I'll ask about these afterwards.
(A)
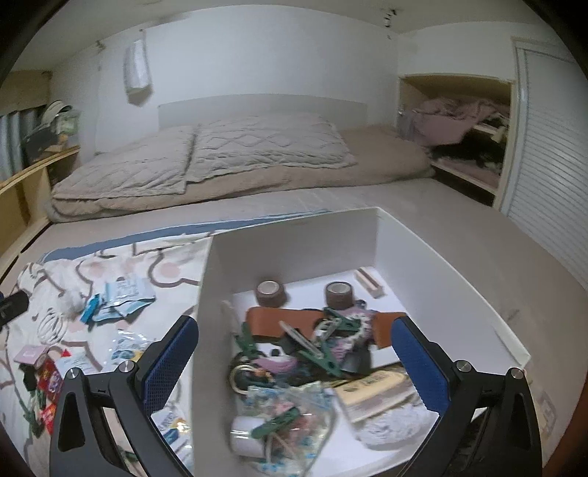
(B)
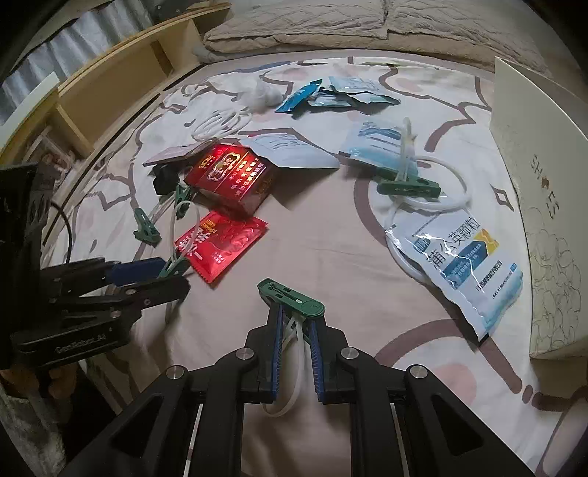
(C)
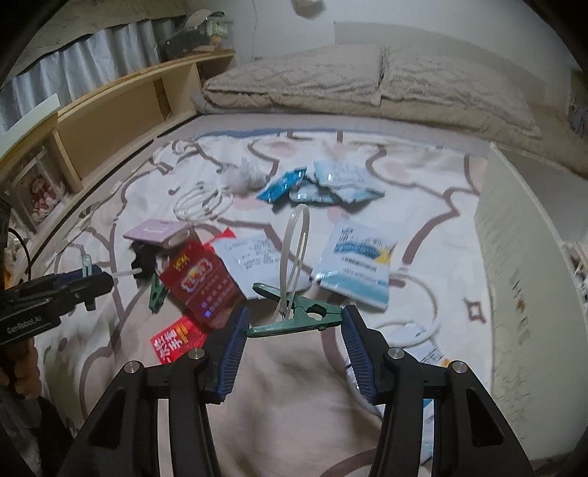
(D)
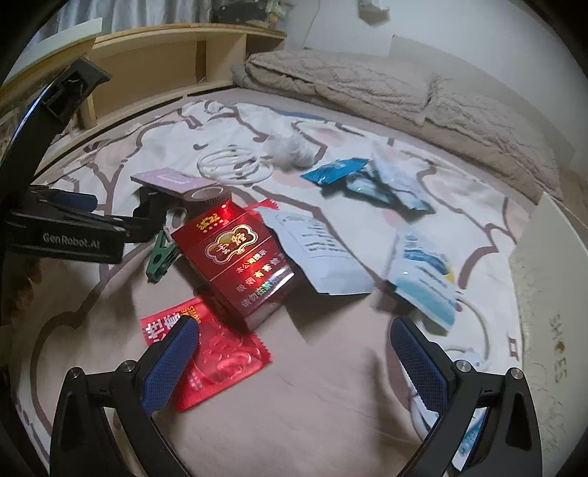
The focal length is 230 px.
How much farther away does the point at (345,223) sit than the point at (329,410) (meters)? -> Roughly 0.113 meters.
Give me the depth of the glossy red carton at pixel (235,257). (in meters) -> Roughly 0.136 meters.
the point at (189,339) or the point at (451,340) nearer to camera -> The point at (189,339).
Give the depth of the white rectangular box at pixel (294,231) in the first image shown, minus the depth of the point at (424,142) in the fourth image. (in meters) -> -0.231 meters.
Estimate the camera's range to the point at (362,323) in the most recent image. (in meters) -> Roughly 0.140 meters.
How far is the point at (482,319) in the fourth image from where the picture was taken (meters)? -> Roughly 0.144 meters.
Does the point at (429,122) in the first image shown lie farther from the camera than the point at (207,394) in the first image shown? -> Yes.
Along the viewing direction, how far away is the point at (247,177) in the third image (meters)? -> Roughly 0.317 meters.
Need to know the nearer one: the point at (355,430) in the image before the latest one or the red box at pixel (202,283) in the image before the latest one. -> The point at (355,430) in the image before the latest one.
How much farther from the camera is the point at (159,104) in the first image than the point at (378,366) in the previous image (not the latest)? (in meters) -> 0.740 meters.
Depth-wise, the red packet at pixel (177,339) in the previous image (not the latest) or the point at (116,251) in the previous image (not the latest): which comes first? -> The red packet at pixel (177,339) in the previous image (not the latest).
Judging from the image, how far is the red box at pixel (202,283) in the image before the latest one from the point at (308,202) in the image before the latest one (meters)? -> Roughly 0.170 meters.
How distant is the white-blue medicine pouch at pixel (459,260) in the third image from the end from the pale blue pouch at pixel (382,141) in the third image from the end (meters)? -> Roughly 0.117 meters.
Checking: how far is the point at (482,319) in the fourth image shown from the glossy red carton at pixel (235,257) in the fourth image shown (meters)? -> Roughly 0.210 meters.
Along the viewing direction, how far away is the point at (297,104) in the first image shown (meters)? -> Roughly 1.014 meters.
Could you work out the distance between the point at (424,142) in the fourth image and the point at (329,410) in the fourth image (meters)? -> Roughly 0.739 meters.
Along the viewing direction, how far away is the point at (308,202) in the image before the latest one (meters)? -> Roughly 0.292 meters.
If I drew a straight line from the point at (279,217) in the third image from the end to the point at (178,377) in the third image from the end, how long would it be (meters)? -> Roughly 0.137 meters.
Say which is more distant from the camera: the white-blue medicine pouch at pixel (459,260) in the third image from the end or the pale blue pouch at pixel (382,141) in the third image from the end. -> The pale blue pouch.
